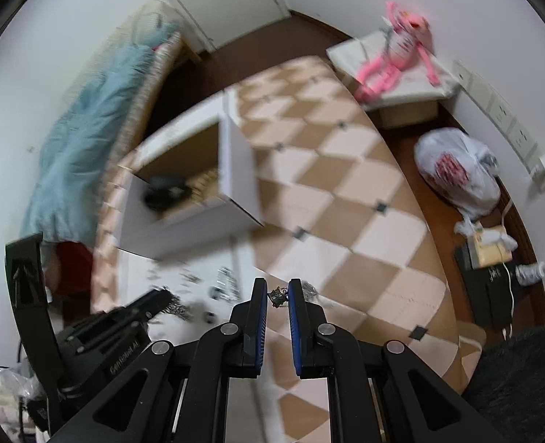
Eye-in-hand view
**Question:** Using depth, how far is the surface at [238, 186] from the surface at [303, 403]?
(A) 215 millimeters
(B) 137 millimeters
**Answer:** (A)

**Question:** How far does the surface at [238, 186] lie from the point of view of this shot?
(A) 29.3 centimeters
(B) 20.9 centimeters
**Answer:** (B)

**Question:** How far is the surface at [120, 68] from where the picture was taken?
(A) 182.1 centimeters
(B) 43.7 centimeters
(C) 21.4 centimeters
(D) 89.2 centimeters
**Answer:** (D)

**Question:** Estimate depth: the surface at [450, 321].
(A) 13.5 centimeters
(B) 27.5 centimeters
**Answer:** (A)

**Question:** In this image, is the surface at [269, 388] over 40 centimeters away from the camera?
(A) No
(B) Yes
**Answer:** (A)

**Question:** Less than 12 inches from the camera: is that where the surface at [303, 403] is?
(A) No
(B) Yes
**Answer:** (B)

